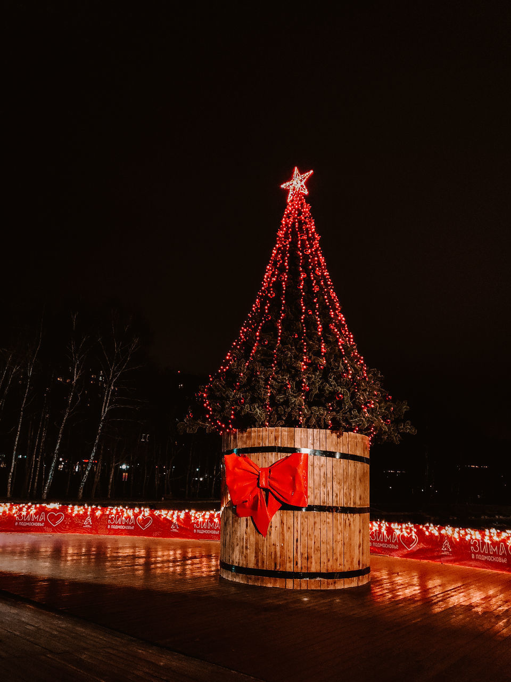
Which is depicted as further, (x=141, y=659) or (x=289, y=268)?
(x=289, y=268)

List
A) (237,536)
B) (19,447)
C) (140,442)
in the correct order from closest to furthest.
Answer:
(237,536)
(19,447)
(140,442)

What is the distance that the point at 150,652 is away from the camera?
4.59 meters

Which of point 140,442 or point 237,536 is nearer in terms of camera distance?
point 237,536

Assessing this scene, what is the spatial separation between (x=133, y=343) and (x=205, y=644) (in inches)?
753

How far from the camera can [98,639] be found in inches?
193

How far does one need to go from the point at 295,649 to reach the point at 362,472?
3977mm

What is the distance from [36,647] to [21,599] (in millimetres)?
2001

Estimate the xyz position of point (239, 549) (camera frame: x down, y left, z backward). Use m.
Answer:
(3.15, 0.25, -7.90)

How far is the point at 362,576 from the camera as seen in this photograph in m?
8.01

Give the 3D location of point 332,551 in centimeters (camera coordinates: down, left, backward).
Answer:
(311, -113, -771)

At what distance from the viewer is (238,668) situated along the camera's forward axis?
13.9 feet

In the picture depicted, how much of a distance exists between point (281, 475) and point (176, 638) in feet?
10.1

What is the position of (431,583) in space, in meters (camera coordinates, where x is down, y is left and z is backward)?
(3.82, -2.77, -8.24)

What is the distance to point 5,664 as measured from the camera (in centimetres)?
413

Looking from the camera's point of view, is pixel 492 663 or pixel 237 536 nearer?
pixel 492 663

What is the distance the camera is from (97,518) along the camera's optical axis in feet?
48.8

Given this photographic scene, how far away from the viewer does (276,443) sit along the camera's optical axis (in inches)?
314

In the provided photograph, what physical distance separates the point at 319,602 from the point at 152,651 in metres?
2.83

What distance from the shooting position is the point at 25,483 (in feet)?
86.0

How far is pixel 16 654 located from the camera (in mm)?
4387

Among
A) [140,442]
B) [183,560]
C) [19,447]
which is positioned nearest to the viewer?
[183,560]

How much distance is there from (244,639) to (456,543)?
672 centimetres
